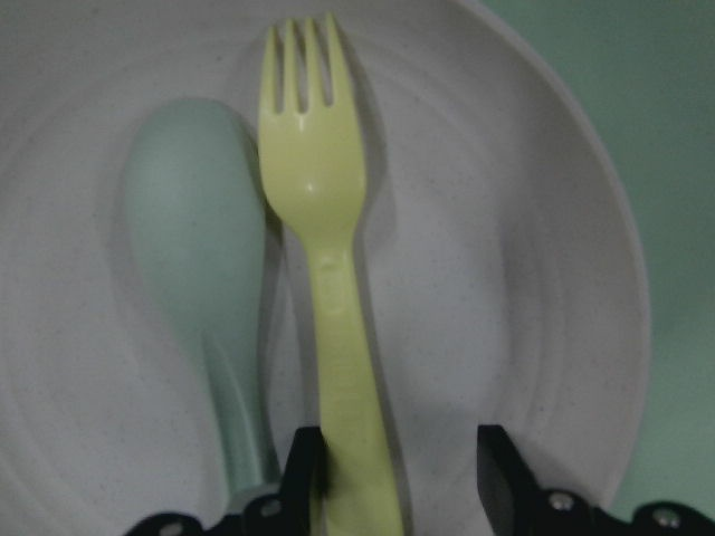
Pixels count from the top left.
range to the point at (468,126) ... 135 millimetres
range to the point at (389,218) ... 143 millimetres
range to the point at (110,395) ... 149 millimetres
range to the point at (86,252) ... 142 millimetres
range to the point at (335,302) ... 137 millimetres
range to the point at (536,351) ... 150 millimetres
